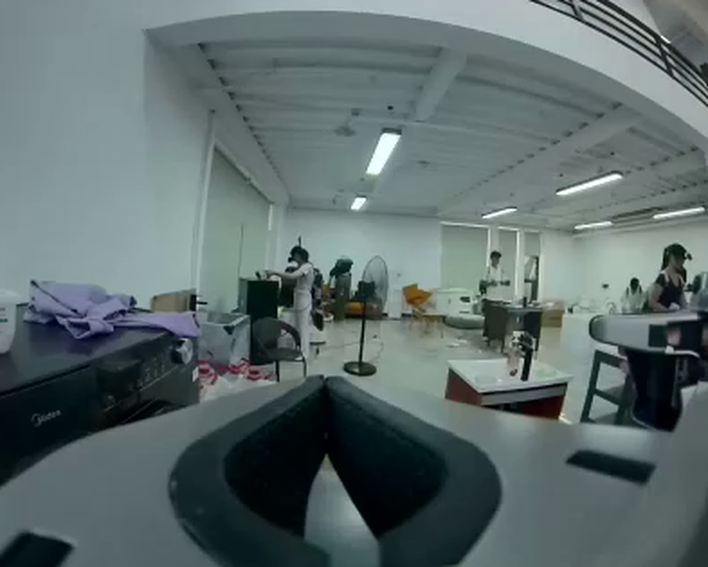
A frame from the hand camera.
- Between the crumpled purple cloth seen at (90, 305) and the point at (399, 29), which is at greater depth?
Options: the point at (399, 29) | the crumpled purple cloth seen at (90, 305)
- the point at (399, 29)
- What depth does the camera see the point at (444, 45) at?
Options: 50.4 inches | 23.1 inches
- 50.4 inches
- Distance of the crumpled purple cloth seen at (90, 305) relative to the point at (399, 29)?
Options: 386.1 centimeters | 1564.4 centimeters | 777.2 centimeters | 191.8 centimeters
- 191.8 centimeters
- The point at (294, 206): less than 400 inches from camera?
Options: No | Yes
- Yes
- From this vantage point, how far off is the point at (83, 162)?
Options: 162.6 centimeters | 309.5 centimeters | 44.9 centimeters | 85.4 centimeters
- 85.4 centimeters
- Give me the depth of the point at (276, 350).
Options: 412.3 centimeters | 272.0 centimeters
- 272.0 centimeters
